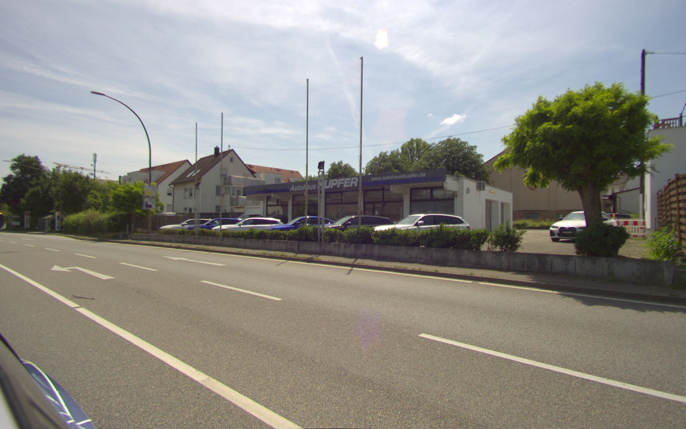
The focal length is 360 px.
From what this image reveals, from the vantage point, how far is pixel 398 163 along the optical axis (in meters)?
53.3

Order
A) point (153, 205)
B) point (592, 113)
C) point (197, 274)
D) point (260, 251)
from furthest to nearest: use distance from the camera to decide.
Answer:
point (153, 205), point (260, 251), point (197, 274), point (592, 113)

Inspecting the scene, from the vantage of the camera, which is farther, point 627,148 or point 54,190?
point 54,190

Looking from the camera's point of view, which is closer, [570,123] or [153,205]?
[570,123]

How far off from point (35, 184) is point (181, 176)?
26900 mm

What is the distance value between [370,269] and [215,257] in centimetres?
709

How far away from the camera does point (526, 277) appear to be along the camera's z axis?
7.73 meters

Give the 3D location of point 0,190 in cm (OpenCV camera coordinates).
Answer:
(-6364, -416, 6730)

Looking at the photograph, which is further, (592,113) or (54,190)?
(54,190)

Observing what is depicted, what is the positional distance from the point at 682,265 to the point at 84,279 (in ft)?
43.8

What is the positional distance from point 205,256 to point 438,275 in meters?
10.0

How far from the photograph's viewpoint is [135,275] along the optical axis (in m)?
9.68

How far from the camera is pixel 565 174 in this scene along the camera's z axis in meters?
8.63

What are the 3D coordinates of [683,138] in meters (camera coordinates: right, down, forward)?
(14.47, -3.04, 14.90)

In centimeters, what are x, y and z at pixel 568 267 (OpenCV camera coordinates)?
(519, 119, 799)

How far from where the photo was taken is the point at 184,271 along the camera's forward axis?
10.4m

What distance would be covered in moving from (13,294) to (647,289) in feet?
40.1

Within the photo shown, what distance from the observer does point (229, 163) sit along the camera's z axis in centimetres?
5302

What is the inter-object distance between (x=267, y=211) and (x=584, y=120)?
29.9 metres

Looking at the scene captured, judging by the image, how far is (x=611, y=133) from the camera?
7.52 m

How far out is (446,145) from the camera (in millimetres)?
46858

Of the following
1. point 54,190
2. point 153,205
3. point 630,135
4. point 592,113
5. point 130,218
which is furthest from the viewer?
point 54,190

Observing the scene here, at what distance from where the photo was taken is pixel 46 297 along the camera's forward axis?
696cm
